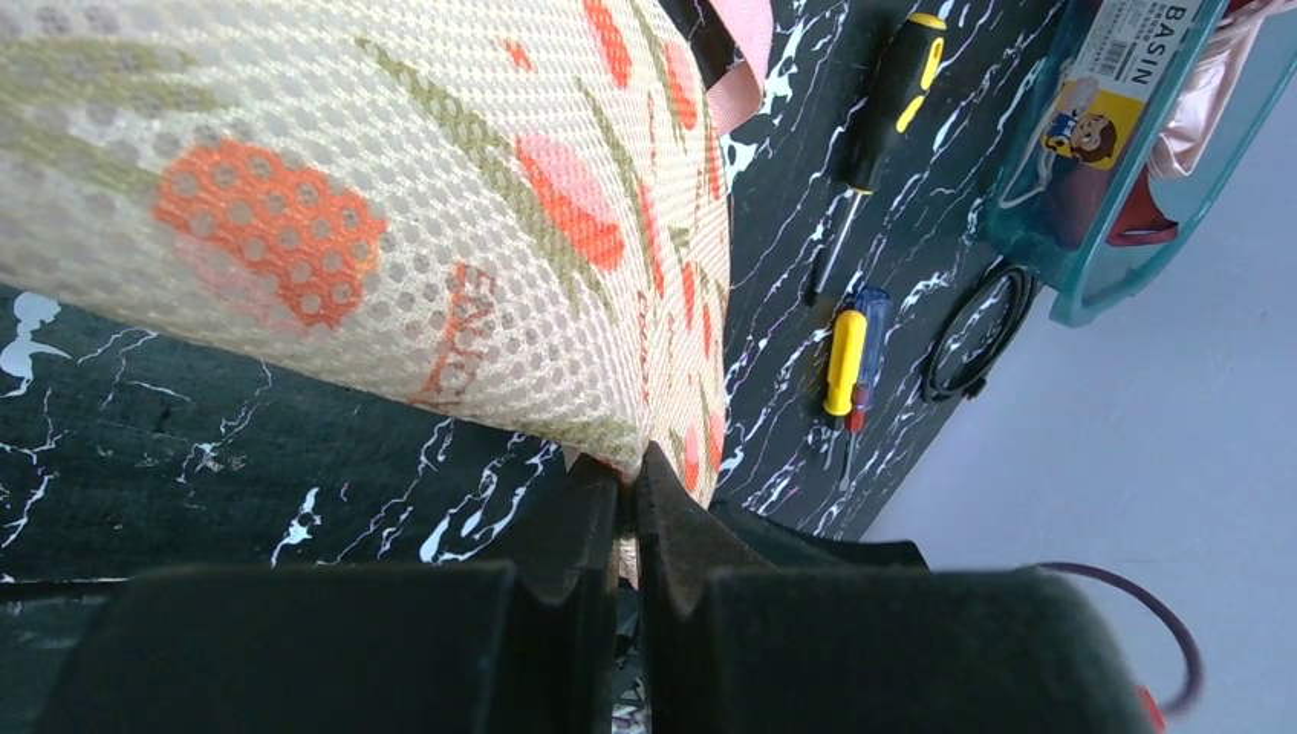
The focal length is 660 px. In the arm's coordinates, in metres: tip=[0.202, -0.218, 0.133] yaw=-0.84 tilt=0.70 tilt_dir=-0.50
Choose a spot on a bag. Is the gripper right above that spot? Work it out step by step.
Bag: pixel (384, 194)
Where the gripper would land: (410, 257)
Offset right in the image ≈ -0.039 m
Offset up in the image ≈ 0.070 m
Image right, in the arm's axes = (cos(yaw), sin(yaw)) = (cos(-0.84), sin(-0.84)) = (0.667, -0.745)
Image up, in the arm's axes = (-sin(yaw), cos(yaw)) = (0.745, 0.667)
Move = offset right × image right + offset up × image up = -0.039 × (0.667, -0.745) + 0.070 × (0.745, 0.667) = (0.026, 0.076) m
New position = tip + move = (0.202, -0.218) + (0.026, 0.076) = (0.228, -0.142) m
Length of the move = √(0.026² + 0.076²) = 0.080 m
Lined up (within 0.02 m)? 0.080 ≥ 0.02, so no
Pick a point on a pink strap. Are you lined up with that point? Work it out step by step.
Pink strap: pixel (736, 95)
Where the gripper would land: (410, 257)
Offset right in the image ≈ 0.136 m
Offset up in the image ≈ 0.033 m
Image right, in the arm's axes = (cos(yaw), sin(yaw)) = (cos(-0.84), sin(-0.84)) = (0.667, -0.745)
Image up, in the arm's axes = (-sin(yaw), cos(yaw)) = (0.745, 0.667)
Move = offset right × image right + offset up × image up = 0.136 × (0.667, -0.745) + 0.033 × (0.745, 0.667) = (0.115, -0.079) m
New position = tip + move = (0.202, -0.218) + (0.115, -0.079) = (0.317, -0.297) m
Length of the move = √(0.115² + (-0.079)²) = 0.140 m
Lined up (within 0.02 m)? 0.140 ≥ 0.02, so no
